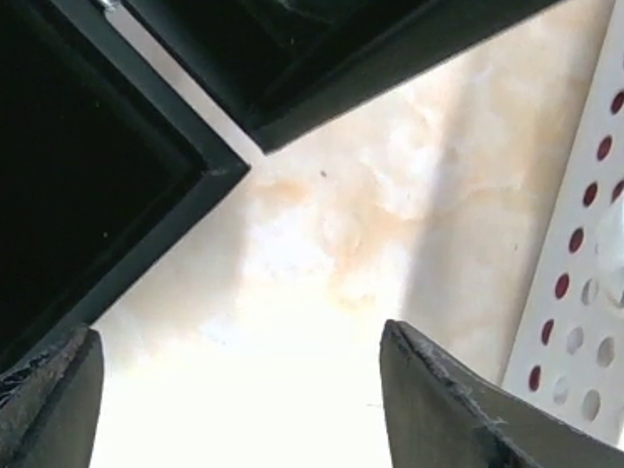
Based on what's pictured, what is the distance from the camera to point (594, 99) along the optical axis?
24.1 cm

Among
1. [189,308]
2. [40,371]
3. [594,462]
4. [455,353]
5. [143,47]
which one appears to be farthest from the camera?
[455,353]

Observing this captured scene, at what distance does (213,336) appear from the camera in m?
0.226

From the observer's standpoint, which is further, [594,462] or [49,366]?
[49,366]

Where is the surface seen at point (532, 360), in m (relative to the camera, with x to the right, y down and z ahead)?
(0.069, 0.040, 0.232)

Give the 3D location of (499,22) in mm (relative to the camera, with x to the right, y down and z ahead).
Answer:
(19, -21, 74)

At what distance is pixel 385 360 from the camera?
0.494 ft

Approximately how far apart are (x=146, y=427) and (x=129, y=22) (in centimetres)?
13.1

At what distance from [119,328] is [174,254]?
0.028m

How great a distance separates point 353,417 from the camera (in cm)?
23.8

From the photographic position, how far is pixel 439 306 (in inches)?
9.57

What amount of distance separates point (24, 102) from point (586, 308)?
0.160 meters

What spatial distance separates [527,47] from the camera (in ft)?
0.807

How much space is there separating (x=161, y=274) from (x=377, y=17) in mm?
149

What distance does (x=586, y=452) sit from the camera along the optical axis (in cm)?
8.6

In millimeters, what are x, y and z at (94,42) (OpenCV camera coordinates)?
(-43, -38, 140)

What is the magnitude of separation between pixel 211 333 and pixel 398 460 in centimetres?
10.6

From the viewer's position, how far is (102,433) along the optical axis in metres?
0.220

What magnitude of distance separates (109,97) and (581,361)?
5.72 inches

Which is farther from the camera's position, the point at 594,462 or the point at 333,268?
the point at 333,268

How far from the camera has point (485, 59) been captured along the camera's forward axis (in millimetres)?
243

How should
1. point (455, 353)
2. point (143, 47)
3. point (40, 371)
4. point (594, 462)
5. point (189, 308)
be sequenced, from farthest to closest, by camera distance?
point (455, 353) → point (189, 308) → point (143, 47) → point (40, 371) → point (594, 462)

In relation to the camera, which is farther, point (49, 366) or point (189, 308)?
point (189, 308)
